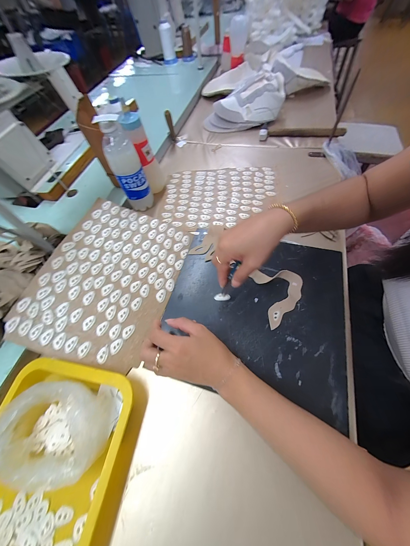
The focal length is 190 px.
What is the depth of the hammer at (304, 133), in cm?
61.6
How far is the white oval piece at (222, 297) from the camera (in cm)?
32.8
